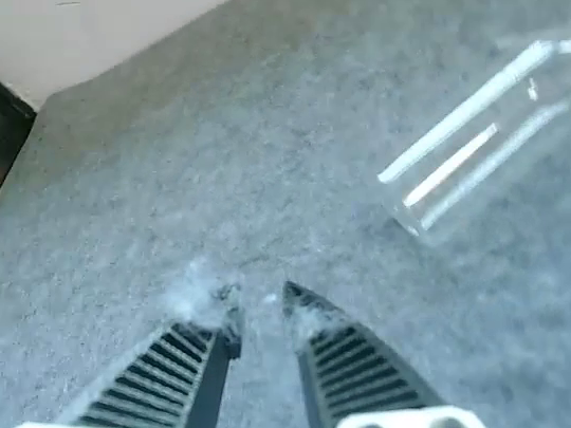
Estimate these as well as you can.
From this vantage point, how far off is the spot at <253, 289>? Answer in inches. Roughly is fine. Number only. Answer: 10
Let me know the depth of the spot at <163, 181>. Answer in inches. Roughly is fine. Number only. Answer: 14
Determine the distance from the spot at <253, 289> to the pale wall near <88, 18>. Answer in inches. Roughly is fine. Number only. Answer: 15
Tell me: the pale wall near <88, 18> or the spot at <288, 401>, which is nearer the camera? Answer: spot at <288, 401>
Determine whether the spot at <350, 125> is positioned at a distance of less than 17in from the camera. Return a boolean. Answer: True
